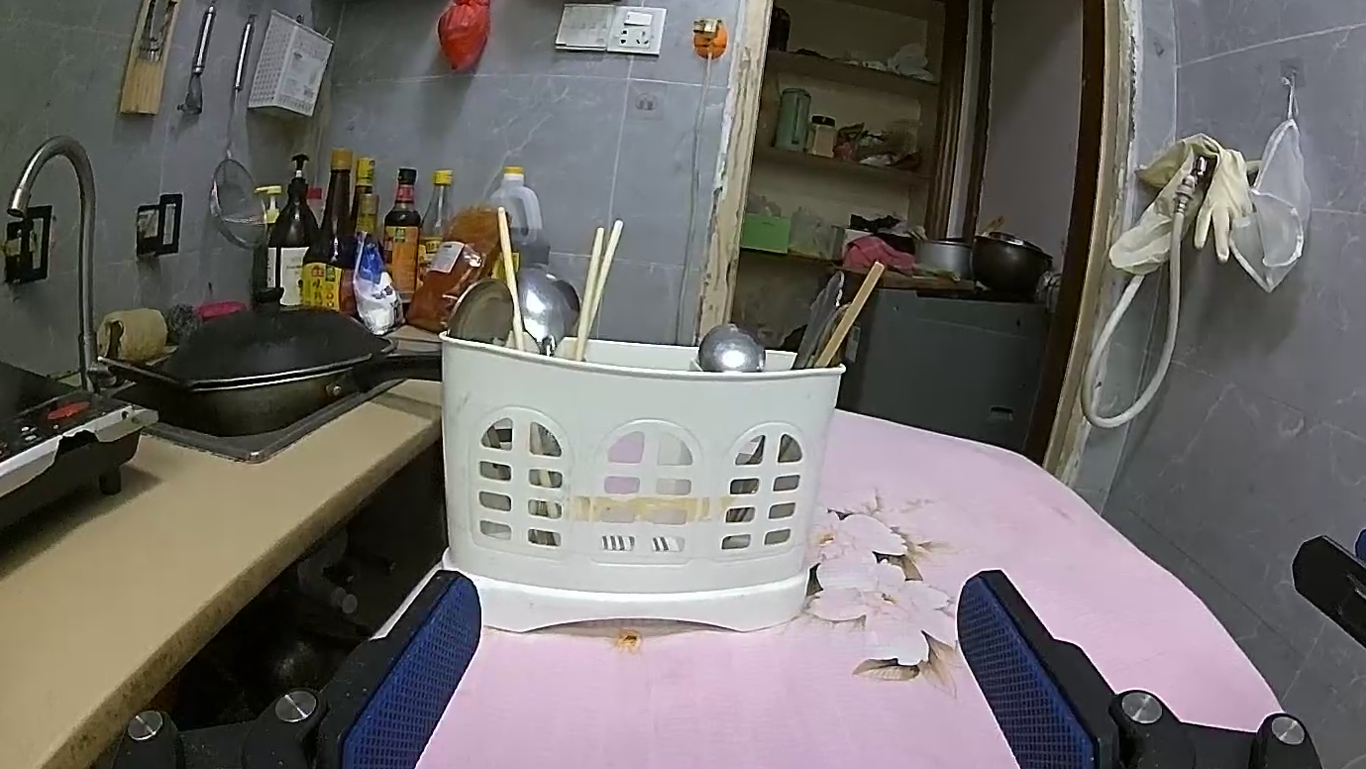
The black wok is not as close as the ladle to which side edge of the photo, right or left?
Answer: Right
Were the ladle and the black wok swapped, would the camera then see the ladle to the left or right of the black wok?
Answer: Left
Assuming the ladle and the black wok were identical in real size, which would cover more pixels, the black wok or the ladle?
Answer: The ladle
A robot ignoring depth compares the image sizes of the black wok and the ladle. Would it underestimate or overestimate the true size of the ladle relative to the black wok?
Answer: Overestimate
